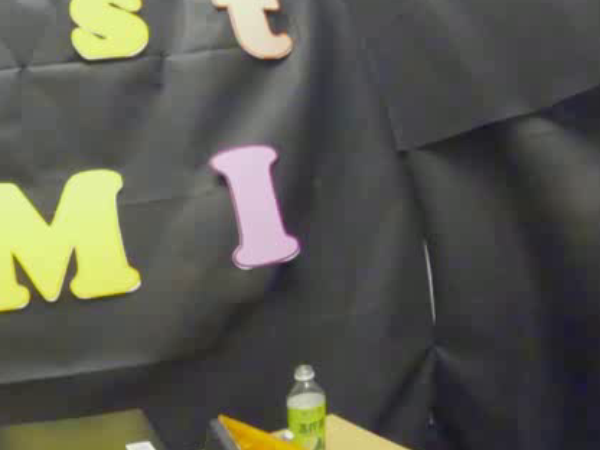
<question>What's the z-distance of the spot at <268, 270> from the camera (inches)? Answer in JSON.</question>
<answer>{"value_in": 40.6}</answer>
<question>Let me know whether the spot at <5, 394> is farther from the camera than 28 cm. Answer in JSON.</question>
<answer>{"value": true}</answer>
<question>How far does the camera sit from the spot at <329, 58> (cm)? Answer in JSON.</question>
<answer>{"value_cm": 122.2}</answer>
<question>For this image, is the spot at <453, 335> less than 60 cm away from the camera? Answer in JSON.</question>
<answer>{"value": false}</answer>
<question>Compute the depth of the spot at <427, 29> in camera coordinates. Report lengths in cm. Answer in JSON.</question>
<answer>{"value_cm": 112.0}</answer>
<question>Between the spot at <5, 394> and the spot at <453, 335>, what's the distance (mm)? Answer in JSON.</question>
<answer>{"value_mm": 1085}</answer>
